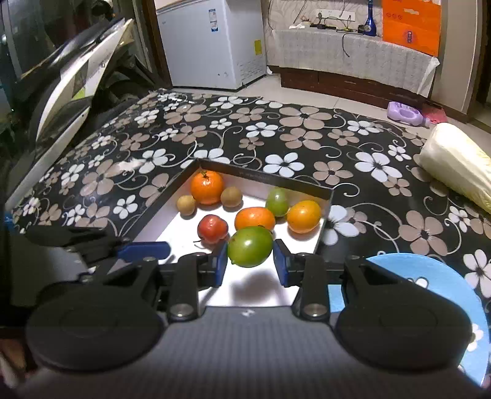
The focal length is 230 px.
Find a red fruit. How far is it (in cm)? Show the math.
Pixel: (212, 227)
Endpoints: (201, 239), (222, 219)
Size in pixels = √((222 − 201)² + (239 − 219)²) = 29 px
Actual size ≈ 3.0 cm
Distance from the camera = focal length × actual size ÷ size in pixels = 230 × 3.0 ÷ 29 = 23.8 cm
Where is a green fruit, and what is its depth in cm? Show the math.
Pixel: (251, 245)
Endpoints: (250, 226), (250, 267)
Size in pixels = 267 − 226 = 41 px
Actual size ≈ 2.6 cm
Distance from the camera = focal length × actual size ÷ size in pixels = 230 × 2.6 ÷ 41 = 14.6 cm
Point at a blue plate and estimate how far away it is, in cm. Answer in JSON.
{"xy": [423, 268], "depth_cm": 15.7}
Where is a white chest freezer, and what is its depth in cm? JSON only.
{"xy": [214, 40], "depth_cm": 152.4}
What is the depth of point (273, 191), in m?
0.250
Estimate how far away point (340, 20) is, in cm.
141.3
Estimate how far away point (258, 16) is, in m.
1.618
